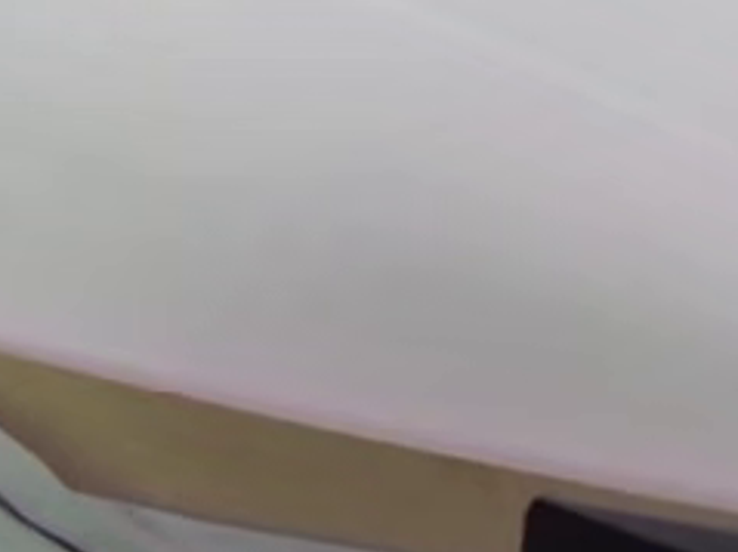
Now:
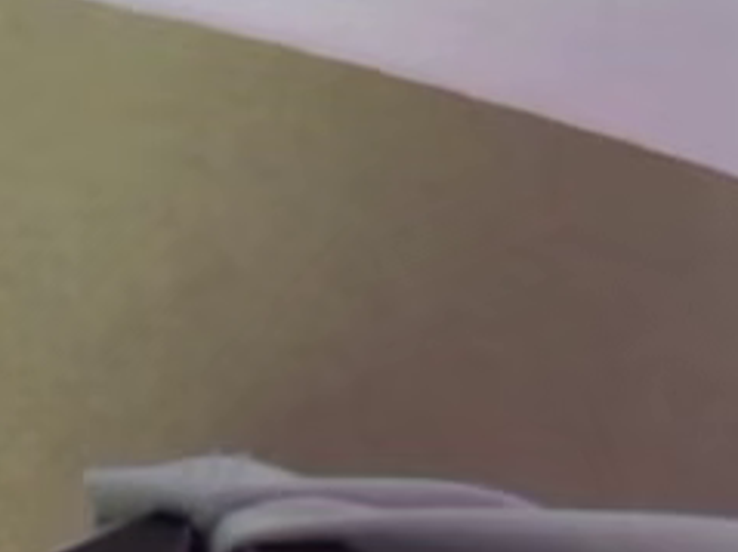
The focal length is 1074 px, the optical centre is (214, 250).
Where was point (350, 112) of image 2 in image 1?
[23, 381]
